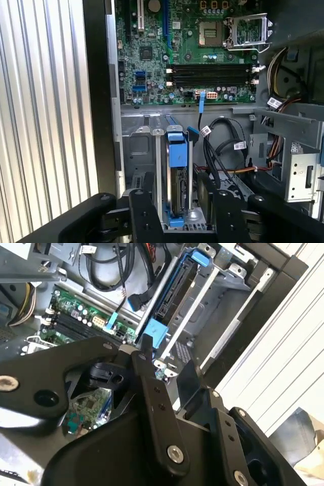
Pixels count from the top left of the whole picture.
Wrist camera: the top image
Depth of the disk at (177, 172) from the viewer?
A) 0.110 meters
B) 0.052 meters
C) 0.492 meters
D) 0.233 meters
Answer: D)
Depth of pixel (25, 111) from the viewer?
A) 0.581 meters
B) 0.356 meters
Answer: B)
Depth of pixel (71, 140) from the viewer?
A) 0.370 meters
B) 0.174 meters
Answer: A)
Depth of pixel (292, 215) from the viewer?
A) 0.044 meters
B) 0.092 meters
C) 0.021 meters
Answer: B)
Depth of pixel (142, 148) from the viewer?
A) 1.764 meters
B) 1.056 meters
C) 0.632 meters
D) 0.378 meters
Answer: D)
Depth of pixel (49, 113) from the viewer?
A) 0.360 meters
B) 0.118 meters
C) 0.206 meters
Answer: A)
